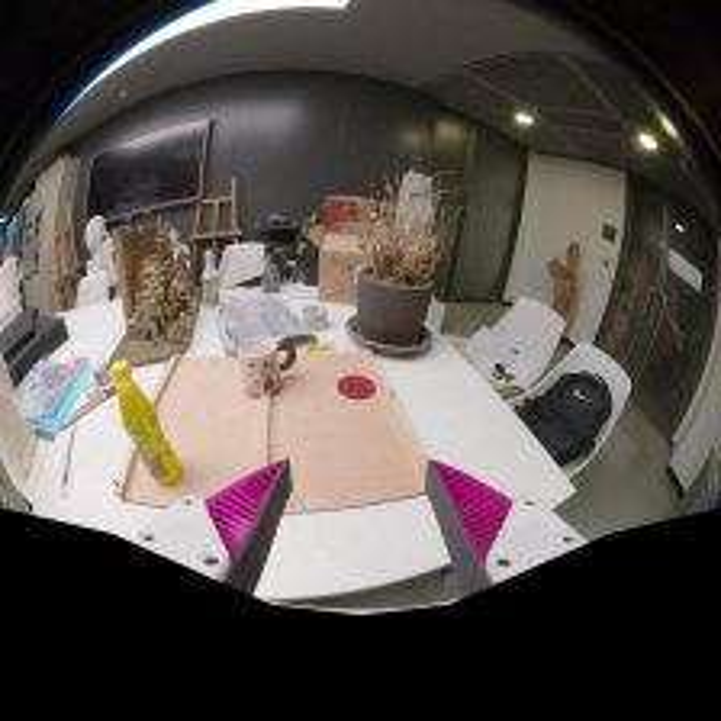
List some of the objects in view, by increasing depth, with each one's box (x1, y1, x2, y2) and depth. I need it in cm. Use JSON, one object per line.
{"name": "yellow bottle", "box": [109, 360, 180, 486], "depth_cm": 28.9}
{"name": "wooden drawing board", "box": [119, 351, 425, 512], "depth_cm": 48.6}
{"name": "mug", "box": [238, 338, 296, 399], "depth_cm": 54.4}
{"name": "brown driftwood sculpture", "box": [113, 225, 200, 367], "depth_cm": 63.4}
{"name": "black backpack", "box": [515, 373, 612, 464], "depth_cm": 82.4}
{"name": "mug", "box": [303, 306, 328, 332], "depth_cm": 87.0}
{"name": "cardboard box", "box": [319, 232, 370, 306], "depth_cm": 102.3}
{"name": "clear glass bottle", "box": [261, 254, 280, 293], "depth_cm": 111.4}
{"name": "white chair", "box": [492, 296, 566, 383], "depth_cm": 136.2}
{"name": "white chair", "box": [219, 241, 264, 290], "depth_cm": 183.1}
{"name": "wooden easel", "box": [190, 177, 241, 280], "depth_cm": 209.7}
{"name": "brown driftwood sculpture", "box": [547, 241, 579, 328], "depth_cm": 260.7}

